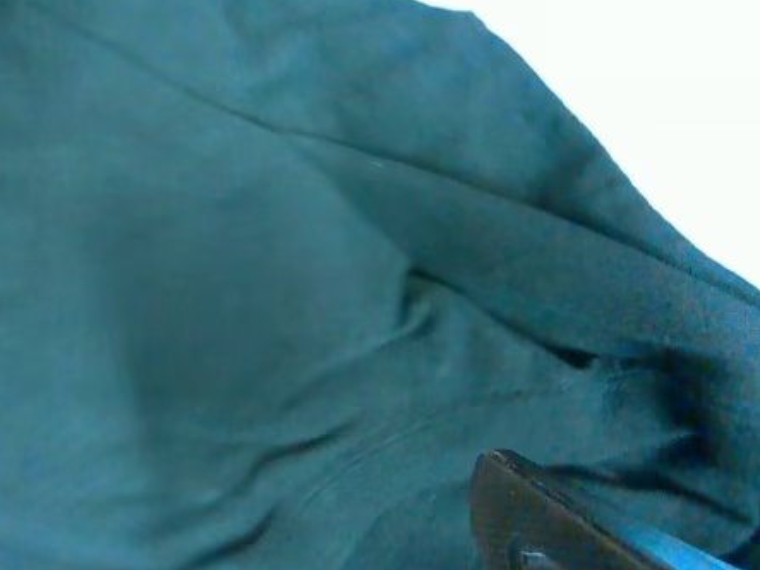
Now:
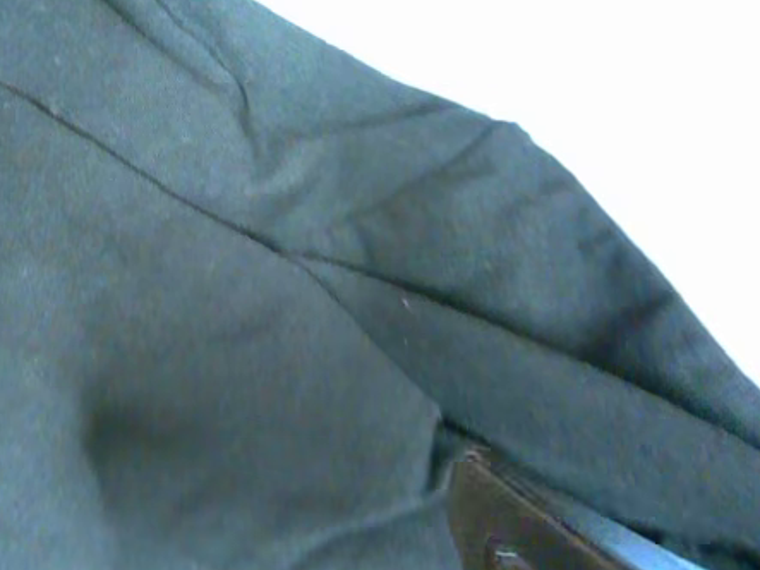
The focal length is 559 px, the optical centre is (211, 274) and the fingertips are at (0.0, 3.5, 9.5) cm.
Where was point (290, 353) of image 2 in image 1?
[281, 214]
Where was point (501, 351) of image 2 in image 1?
[461, 203]
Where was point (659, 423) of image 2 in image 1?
[592, 252]
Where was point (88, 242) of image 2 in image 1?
[100, 128]
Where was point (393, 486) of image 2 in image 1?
[370, 324]
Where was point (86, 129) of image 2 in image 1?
[95, 31]
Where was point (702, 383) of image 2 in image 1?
[623, 219]
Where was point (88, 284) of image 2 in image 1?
[101, 164]
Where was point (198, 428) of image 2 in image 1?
[202, 283]
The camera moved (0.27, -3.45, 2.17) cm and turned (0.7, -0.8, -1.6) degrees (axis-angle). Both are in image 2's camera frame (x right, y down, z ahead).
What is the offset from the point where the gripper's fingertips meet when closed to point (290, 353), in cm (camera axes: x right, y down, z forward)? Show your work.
In image 1: (281, 214)
Lens distortion: small
Without the rotation = (281, 214) rotated by (-0.7, 0.8, 1.6) degrees = (290, 223)
Parallax in y = 223 - 353 = -130 px
Pixels from centre = 223 - 274 = -51 px
Depth = (focal length * move down - pixels from centre * move ahead) / parallax = (559 * (-3.45) - (-51) * 2.17) / (-130) = (-1928.55 - (-110.67)) / (-130) = -1817.88 / (-130) = 14.0 cm
Right of the camera = (x - centre x) * depth / focal length = (290 - 211) * 14.0 / 559 = 2.0 cm
Down from the camera = (y - centre y) * depth / focal length = (353 - 274) * 14.0 / 559 = 2.0 cm
From the fingertips = (right, down, depth) - fingertips = (2.0, 2.0, 14.0) - (0.0, 3.5, 9.5) = (2.0, -1.5, 4.5) cm
If I closed now, would that point be between the fingertips? no
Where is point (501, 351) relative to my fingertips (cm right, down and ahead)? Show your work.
In image 1: (461, 203)
Lens distortion: small
Without the rotation = (461, 203) rotated by (-0.7, 0.8, 1.6) degrees = (472, 217)
Parallax in y = 217 - 351 = -134 px
Pixels from centre = 217 - 274 = -57 px
Depth = (focal length * move down - pixels from centre * move ahead) / parallax = (559 * (-3.45) - (-57) * 2.17) / (-134) = (-1928.55 - (-123.69)) / (-134) = -1804.86 / (-134) = 13.5 cm
Right of the camera = (x - centre x) * depth / focal length = (501 - 211) * 13.5 / 559 = 7.0 cm
Down from the camera = (y - centre y) * depth / focal length = (351 - 274) * 13.5 / 559 = 1.9 cm
From the fingertips = (right, down, depth) - fingertips = (7.0, 1.9, 13.5) - (0.0, 3.5, 9.5) = (7.0, -1.6, 4.0) cm
If I closed now, would that point be between the fingertips? no
